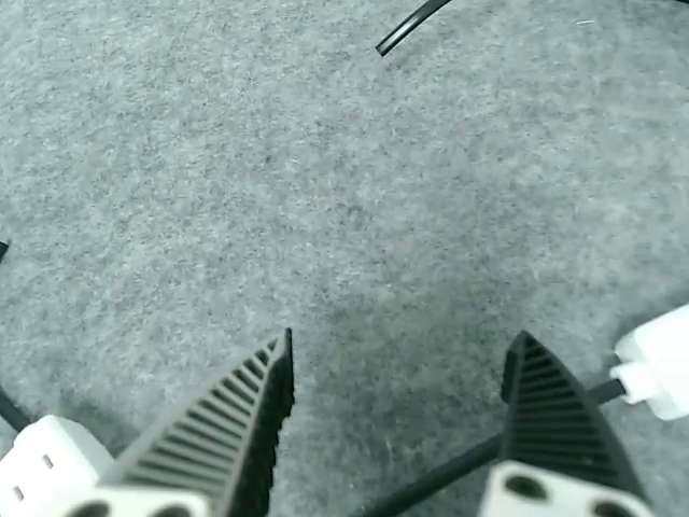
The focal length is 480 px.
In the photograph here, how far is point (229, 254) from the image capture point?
20.3cm

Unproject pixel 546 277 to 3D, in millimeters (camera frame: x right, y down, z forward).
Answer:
(76, 7, 182)

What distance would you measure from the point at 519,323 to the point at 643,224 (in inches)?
2.50

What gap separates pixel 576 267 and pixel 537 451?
0.12m

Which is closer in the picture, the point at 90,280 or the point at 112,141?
the point at 90,280

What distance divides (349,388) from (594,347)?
87mm

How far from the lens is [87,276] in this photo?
0.21m

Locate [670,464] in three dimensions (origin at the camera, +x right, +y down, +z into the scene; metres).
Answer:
(0.102, 0.064, 0.151)

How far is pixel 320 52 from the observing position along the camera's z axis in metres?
0.25

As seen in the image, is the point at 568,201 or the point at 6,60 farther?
the point at 6,60

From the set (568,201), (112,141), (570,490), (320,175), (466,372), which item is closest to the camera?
(570,490)

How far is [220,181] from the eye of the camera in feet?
0.72

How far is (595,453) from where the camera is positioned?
80mm

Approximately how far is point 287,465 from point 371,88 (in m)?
0.17

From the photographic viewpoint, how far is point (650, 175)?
195 millimetres

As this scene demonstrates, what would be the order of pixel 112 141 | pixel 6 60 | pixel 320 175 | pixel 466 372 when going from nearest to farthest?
pixel 466 372 → pixel 320 175 → pixel 112 141 → pixel 6 60

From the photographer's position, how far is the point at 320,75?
9.57 inches

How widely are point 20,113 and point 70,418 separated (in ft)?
0.56

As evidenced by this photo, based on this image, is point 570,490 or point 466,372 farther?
point 466,372

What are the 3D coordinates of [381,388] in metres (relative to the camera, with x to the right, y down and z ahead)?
(0.014, 0.046, 0.172)

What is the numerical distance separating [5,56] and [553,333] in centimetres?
32.7

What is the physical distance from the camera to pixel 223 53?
0.26 m

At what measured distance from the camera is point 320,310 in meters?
0.19
